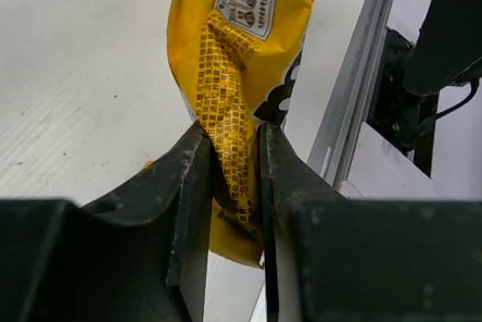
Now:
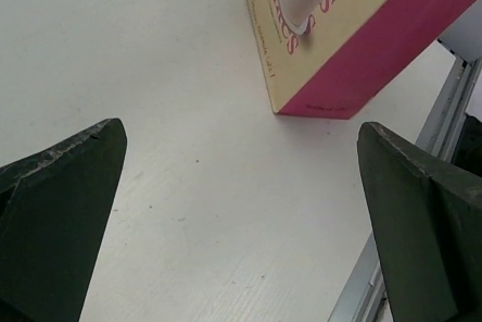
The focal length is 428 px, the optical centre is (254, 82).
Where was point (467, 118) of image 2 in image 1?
[388, 31]
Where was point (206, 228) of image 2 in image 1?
[135, 170]
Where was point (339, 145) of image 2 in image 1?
hidden
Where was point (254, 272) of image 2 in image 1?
hidden
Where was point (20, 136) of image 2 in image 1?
out of view
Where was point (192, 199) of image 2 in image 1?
[115, 139]
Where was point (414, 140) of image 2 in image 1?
[342, 57]
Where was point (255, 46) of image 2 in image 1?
out of view
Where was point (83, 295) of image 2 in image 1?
on the gripper
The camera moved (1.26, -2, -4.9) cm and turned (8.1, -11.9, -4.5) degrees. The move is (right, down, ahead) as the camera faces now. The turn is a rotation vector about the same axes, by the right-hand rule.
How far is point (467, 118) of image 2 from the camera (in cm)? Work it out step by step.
In image 1: (388, 31)
Lens distortion: small
Without the rotation = (388, 31) rotated by (-8.1, 11.9, 4.5) degrees = (495, 105)
Parallax in x = 495 - 467 = 28 px
Pixels from centre = 495 - 254 = 241 px
Depth = (focal length × move right - pixels from centre × move ahead) / parallax = (428 × 1.26 - 241 × (-4.9)) / 28 = (539.28 - (-1180.9)) / 28 = 1720.18 / 28 = 61.4 cm
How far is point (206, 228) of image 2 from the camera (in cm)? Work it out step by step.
In image 1: (135, 170)
Lens distortion: small
Without the rotation = (135, 170) rotated by (-8.1, 11.9, 4.5) degrees = (215, 225)
Parallax in x = 215 - 206 = 9 px, too small to triangulate
Depth ≈ 37.7 cm
